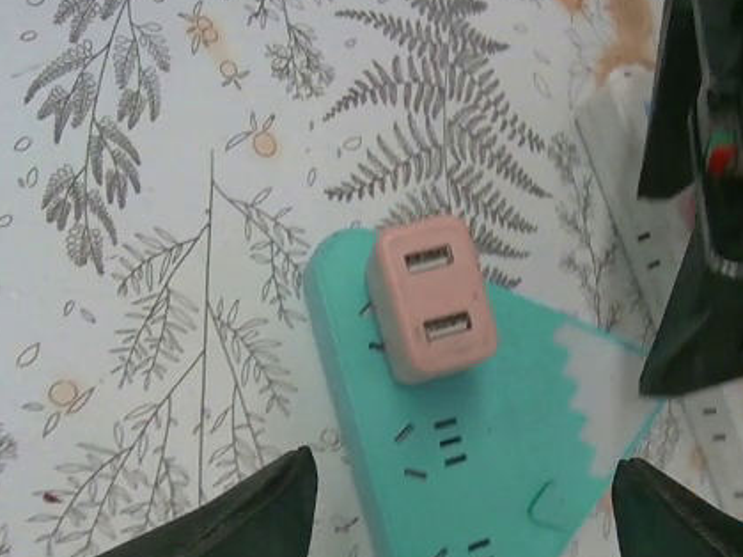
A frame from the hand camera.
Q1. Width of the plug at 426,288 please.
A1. approximately 3.1cm

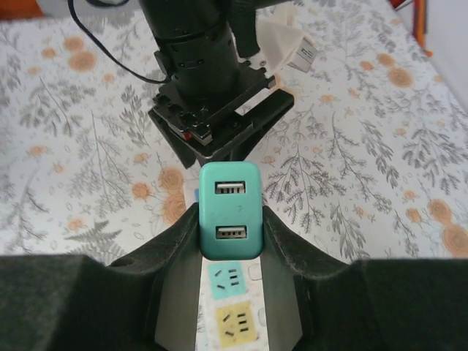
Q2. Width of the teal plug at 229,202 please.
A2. approximately 2.5cm

